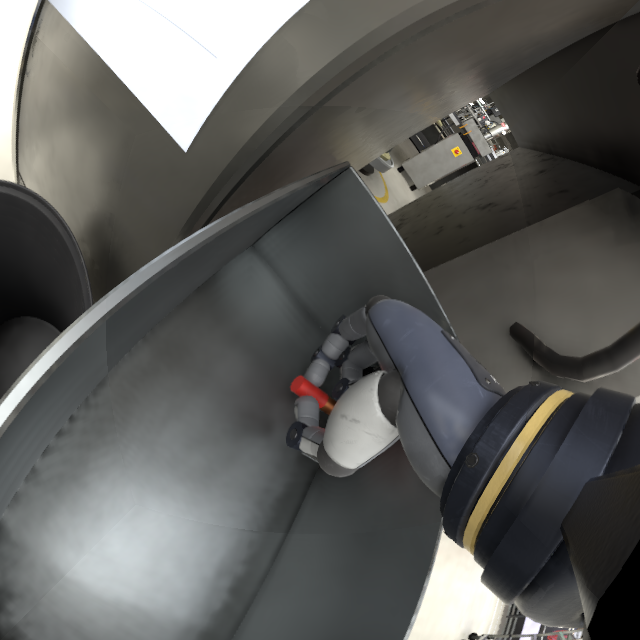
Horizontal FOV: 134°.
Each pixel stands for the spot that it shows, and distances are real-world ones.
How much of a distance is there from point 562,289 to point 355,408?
0.776 ft

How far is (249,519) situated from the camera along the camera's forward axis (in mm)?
140

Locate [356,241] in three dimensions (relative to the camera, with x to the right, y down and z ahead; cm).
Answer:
(2.6, -5.5, 18.5)

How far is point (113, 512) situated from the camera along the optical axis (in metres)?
0.086

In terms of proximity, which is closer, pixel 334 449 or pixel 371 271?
pixel 334 449

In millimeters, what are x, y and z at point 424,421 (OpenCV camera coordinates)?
(32, 31, 75)

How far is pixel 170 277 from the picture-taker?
0.062m

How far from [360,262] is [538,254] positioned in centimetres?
23.1

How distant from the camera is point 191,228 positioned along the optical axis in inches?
5.31

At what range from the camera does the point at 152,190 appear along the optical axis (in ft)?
0.402

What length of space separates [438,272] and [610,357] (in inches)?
11.93

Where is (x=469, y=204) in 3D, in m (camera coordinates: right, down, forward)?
(0.370, -0.286, 0.563)

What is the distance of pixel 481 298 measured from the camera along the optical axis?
26.2 centimetres

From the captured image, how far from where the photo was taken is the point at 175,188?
0.117 meters

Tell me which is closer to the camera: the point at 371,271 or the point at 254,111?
the point at 254,111

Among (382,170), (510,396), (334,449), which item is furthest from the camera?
(382,170)

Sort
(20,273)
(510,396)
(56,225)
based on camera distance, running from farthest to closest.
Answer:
(20,273) → (56,225) → (510,396)

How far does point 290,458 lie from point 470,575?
207.0 centimetres

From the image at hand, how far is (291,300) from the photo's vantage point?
235 mm

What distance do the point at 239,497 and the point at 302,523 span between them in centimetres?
5.1

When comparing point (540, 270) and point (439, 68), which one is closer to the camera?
point (439, 68)

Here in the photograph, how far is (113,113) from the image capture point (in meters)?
0.095

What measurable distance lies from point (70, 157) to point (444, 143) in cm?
266.5
